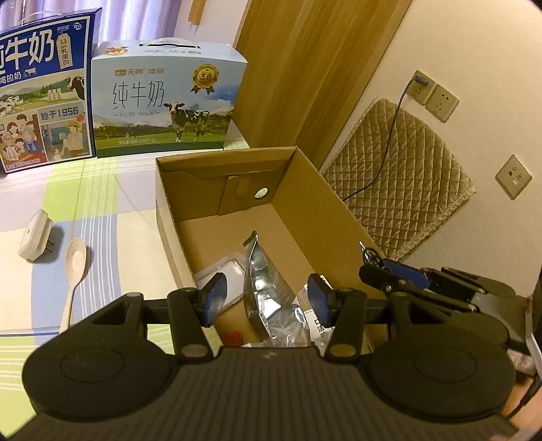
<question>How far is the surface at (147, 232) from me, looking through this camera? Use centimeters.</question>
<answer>About 34.8 centimeters.</answer>
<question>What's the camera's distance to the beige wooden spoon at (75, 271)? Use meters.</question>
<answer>About 0.263 meters.</answer>
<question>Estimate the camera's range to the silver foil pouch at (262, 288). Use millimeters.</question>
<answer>About 257 millimeters.</answer>
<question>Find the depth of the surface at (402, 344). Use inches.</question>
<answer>About 2.2 inches.</answer>
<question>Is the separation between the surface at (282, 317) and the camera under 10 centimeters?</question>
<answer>Nope.</answer>
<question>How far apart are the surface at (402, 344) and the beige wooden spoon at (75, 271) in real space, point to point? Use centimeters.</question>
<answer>About 36.6 centimeters.</answer>
